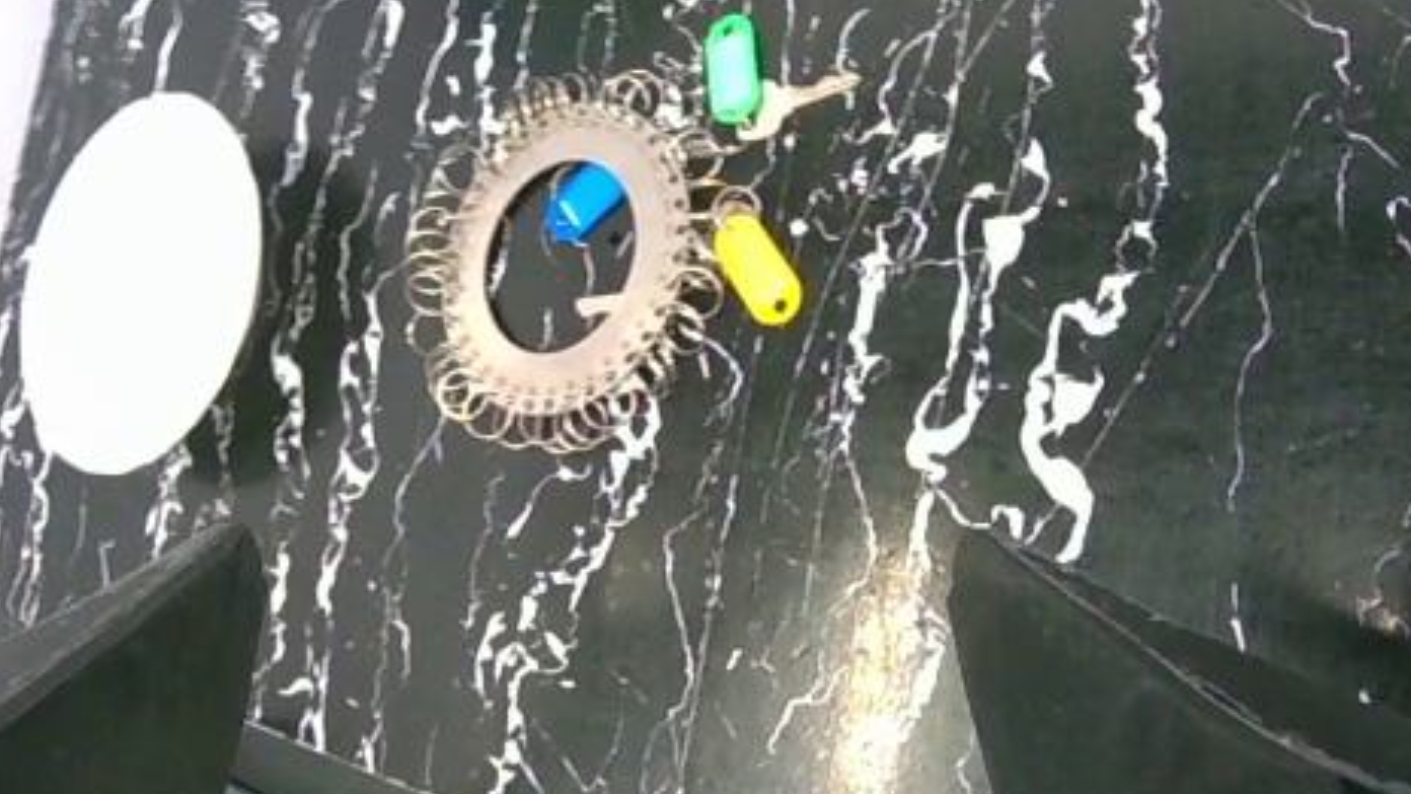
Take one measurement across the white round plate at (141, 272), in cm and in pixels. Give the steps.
Physical size ≈ 20.3 cm
Opposite edges: (141, 101), (141, 463)
Size in the image = 463 - 101 = 362 px
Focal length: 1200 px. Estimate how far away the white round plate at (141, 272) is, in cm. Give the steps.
Distance = focal length * physical size / size in the image = 1200 * 20.3 / 362 = 67.3 cm
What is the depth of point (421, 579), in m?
0.539
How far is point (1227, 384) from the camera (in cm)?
36.6
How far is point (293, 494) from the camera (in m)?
0.595
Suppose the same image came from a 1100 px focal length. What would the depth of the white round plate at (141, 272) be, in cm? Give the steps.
Distance = focal length * physical size / size in the image = 1100 * 20.3 / 362 = 61.7 cm
